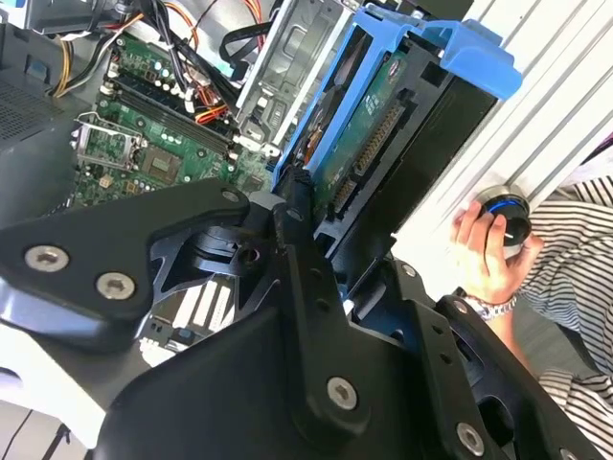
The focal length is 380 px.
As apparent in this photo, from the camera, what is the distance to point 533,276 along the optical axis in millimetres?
775

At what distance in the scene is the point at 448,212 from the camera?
505 mm

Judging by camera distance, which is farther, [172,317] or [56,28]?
[172,317]

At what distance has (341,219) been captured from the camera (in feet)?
0.400

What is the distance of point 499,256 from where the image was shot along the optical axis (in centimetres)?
44.8

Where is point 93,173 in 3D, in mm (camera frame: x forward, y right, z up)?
(467, -261, 67)

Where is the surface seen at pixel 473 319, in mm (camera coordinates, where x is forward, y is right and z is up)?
(112, 50, -27)

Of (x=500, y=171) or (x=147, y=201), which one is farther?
(x=500, y=171)

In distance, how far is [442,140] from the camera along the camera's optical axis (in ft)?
0.338

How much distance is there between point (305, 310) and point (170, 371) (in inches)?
1.10

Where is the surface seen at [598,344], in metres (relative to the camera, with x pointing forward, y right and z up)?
(0.740, 0.578, -0.229)

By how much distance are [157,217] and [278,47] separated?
0.734 feet

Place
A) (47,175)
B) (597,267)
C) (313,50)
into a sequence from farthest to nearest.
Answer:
(597,267), (47,175), (313,50)

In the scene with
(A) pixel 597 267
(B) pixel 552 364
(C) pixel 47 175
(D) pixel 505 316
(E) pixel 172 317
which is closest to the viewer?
(C) pixel 47 175

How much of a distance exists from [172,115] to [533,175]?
442 millimetres

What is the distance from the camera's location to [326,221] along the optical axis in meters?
0.123

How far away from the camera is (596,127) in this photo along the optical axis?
0.441 meters

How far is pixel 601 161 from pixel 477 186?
318 mm

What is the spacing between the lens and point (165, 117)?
0.423 metres

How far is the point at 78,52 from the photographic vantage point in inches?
15.92

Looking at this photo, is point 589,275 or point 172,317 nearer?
point 172,317

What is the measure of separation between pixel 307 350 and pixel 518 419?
5.7 centimetres

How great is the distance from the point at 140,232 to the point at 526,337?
2094 millimetres
